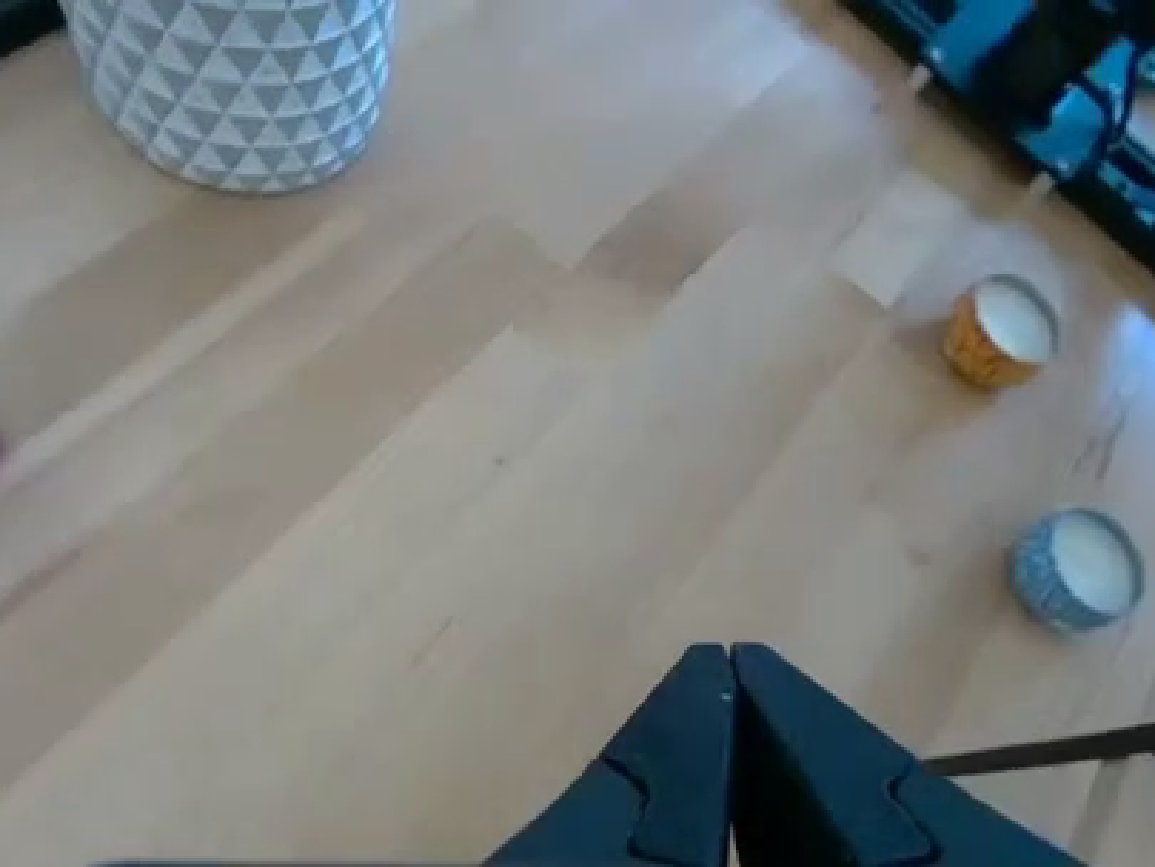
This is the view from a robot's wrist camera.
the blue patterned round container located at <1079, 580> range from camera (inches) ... 17.9
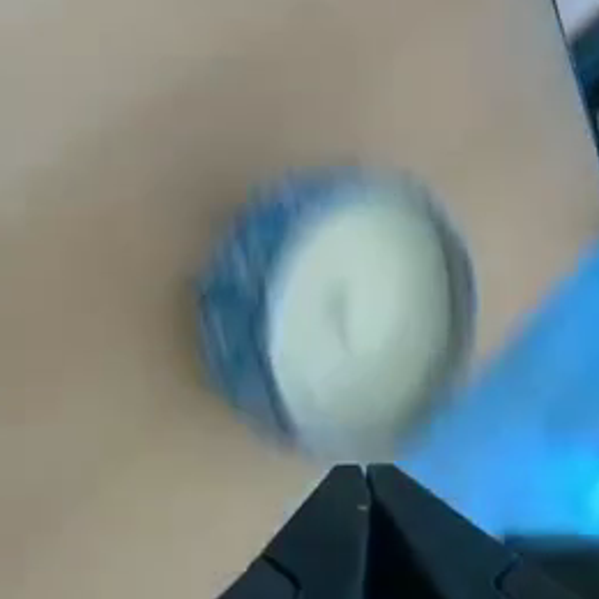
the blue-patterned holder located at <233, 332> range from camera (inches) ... 6.3
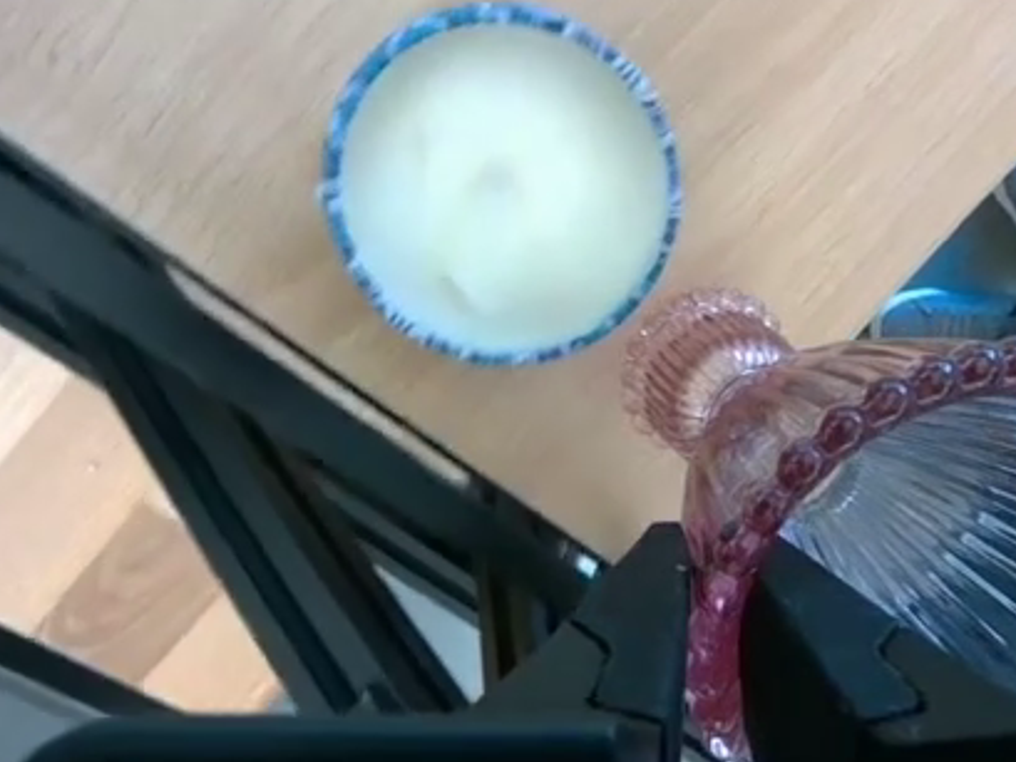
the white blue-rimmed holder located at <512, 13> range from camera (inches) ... 5.0
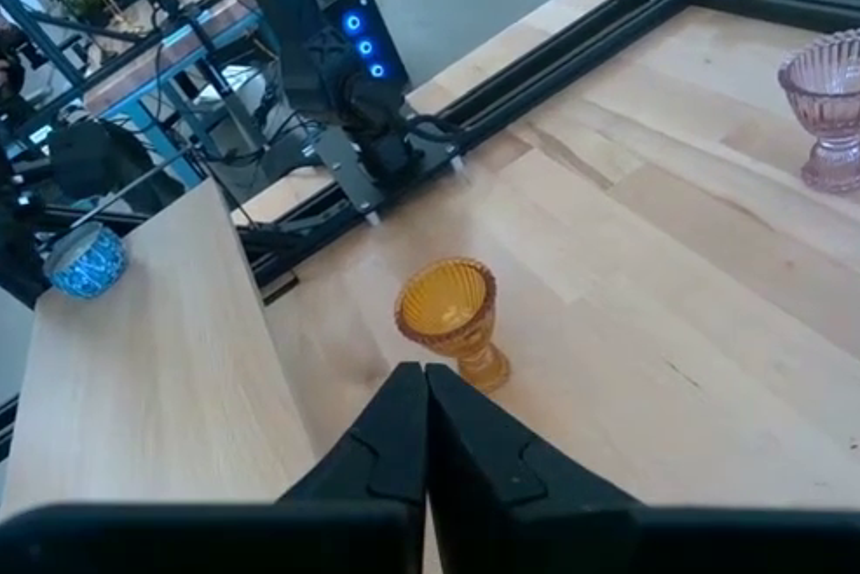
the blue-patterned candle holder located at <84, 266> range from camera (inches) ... 17.4
